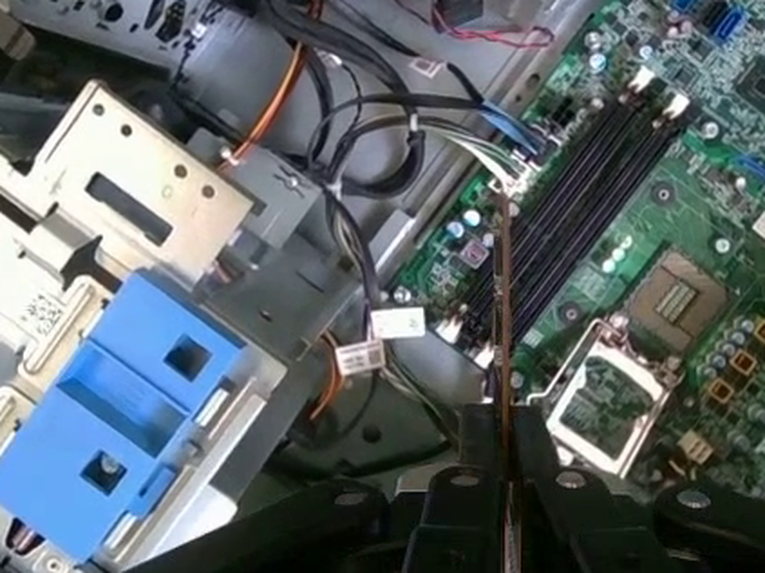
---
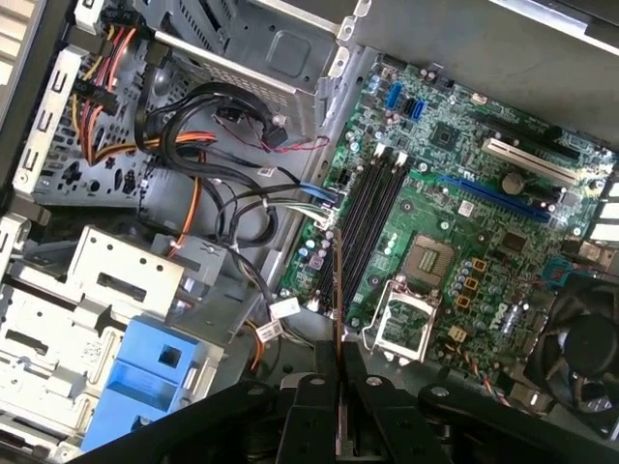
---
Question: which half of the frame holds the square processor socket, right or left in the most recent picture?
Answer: right

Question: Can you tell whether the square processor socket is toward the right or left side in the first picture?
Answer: right

